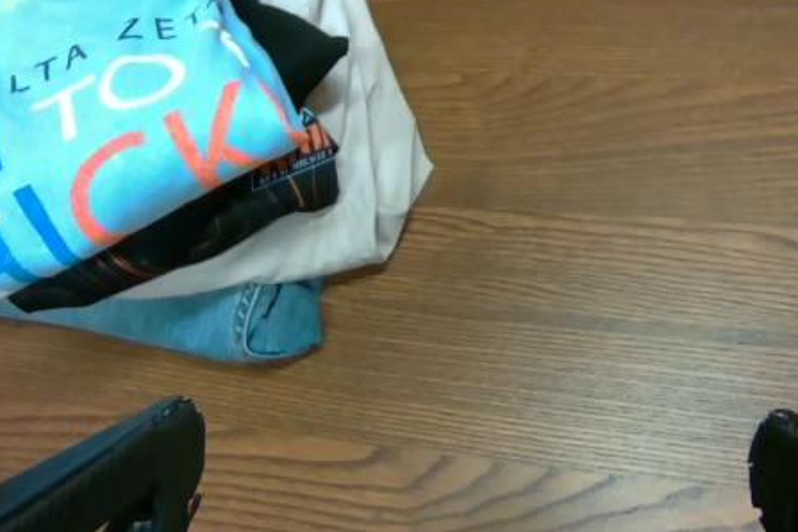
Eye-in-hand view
What's the approach-axis offset to the cream garment seen at column 340, row 240 from the fingertips? (in cm) Tell me briefly.
About 24.6 centimetres, forward only.
Work out how much the end effector should move sideways and vertically to point at the sky-blue T-shirt seen at column 100, row 102. (in cm) Tell me briefly.
Shift it 17.0 centimetres to the left and 0.9 centimetres up.
How far should I advance the hand so its fingertips are level with the black garment seen at column 291, row 186? (in cm) Tell me briefly.
Close to 23.5 centimetres.
Question for the scene: gripper goes 11 centimetres ahead in its facing direction — is the sky-blue T-shirt seen at column 100, row 102 still beyond it? Return a boolean.
true
Is the black garment seen at column 291, row 186 left or right of the gripper, and by how much? (in cm) Tell me briefly.
For the black garment seen at column 291, row 186: 10.8 centimetres to the left.
